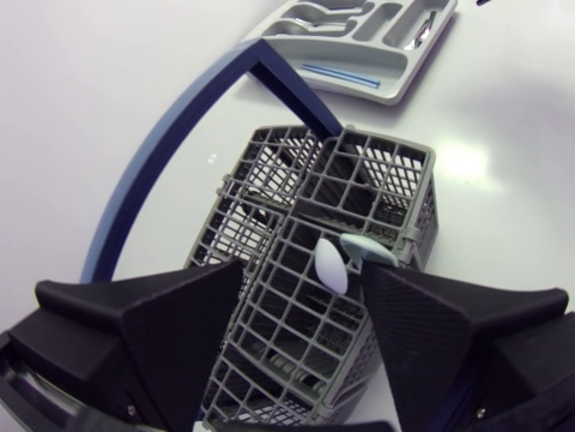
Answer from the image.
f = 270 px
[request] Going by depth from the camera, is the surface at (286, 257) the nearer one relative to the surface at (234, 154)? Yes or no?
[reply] Yes.
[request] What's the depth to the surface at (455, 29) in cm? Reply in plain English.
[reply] The range from the camera to the surface at (455, 29) is 28.7cm.
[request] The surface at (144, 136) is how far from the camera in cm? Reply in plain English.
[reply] The estimated depth of the surface at (144, 136) from the camera is 60.2cm.
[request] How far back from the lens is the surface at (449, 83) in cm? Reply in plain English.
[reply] Seen from the camera, the surface at (449, 83) lies at a depth of 26.7cm.
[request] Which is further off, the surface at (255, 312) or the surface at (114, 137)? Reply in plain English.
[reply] Out of the surface at (255, 312) and the surface at (114, 137), the one further from the camera is the surface at (114, 137).
